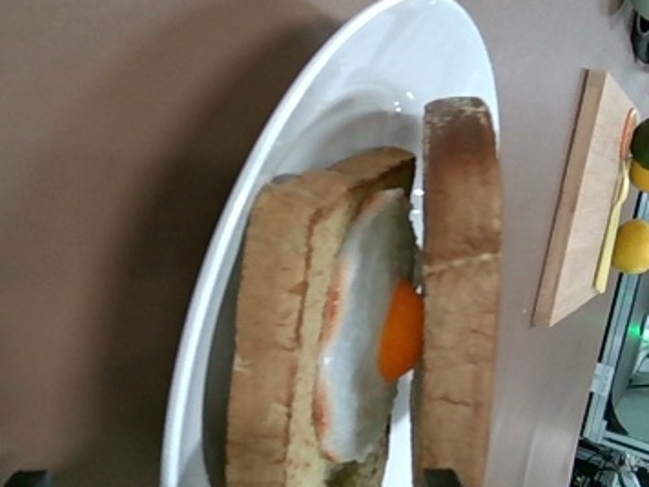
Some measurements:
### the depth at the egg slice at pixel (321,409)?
Close to 191 mm.

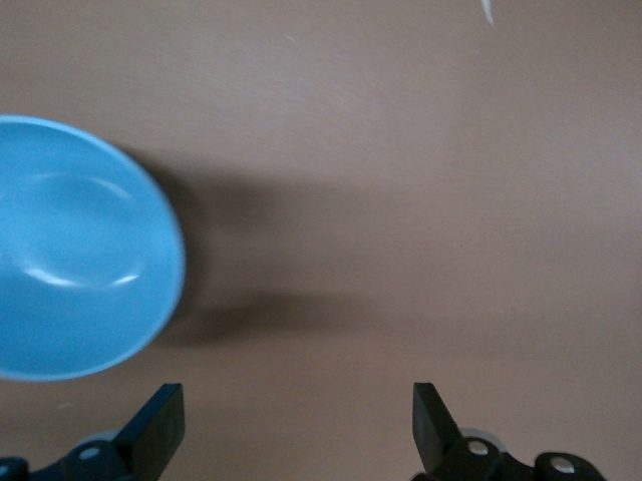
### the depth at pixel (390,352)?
Close to 297 mm.

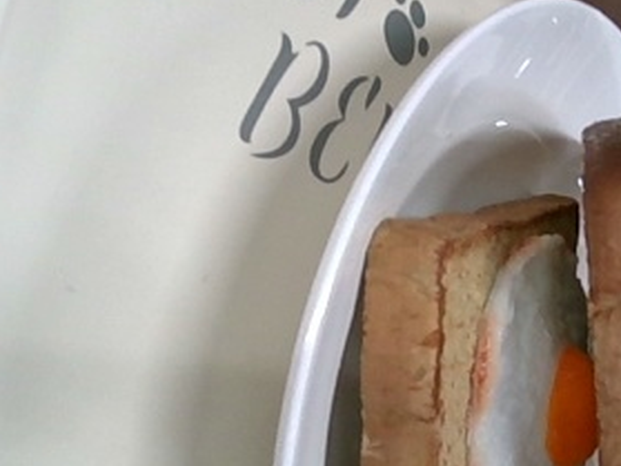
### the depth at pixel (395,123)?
Close to 171 mm.

